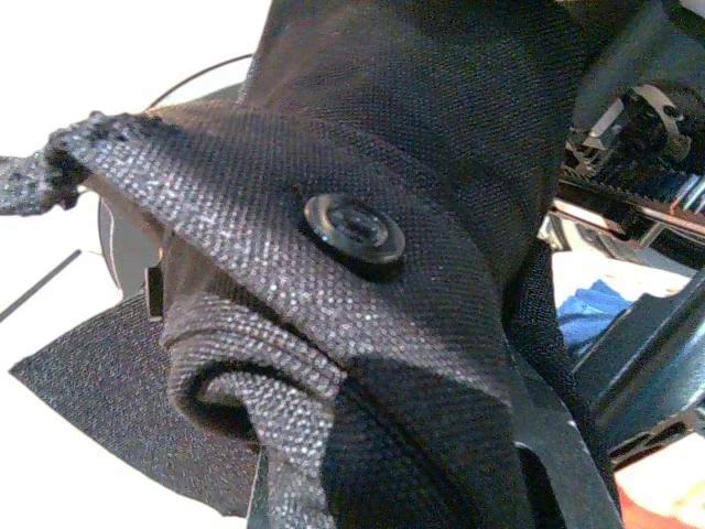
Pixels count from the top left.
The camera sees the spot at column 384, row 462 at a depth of 5.7 centimeters.
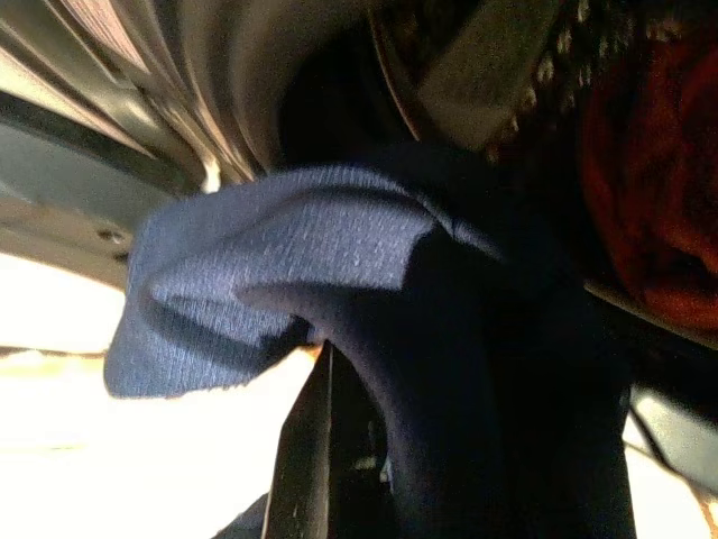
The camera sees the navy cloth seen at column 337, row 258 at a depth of 7.9 centimeters.
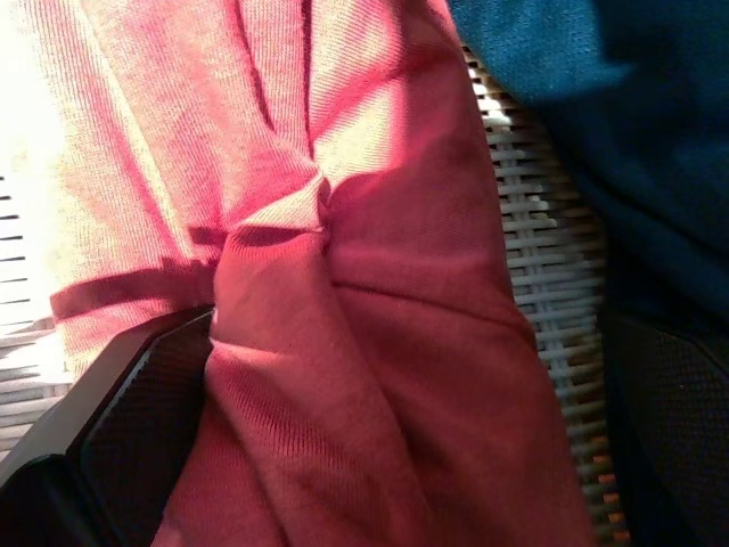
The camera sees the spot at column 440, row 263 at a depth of 10.0 centimeters.
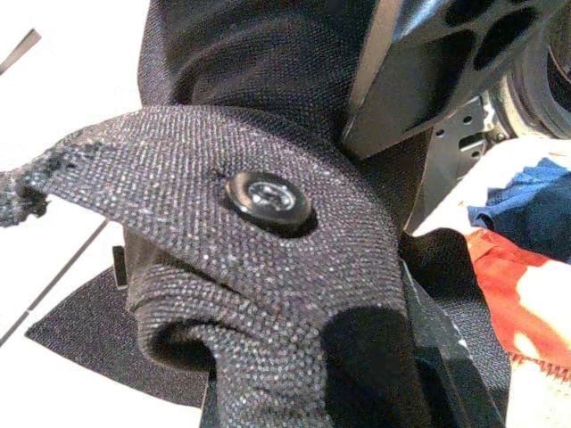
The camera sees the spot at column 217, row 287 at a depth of 6.2 centimeters.
